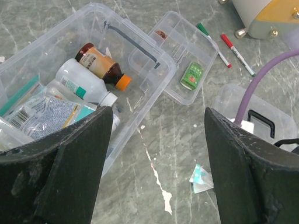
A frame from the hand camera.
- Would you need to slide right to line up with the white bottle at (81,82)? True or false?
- false
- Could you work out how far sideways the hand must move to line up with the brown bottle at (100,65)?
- left: 0.117 m
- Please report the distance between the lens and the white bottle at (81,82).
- 0.362 m
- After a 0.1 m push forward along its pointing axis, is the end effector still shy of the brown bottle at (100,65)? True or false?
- true
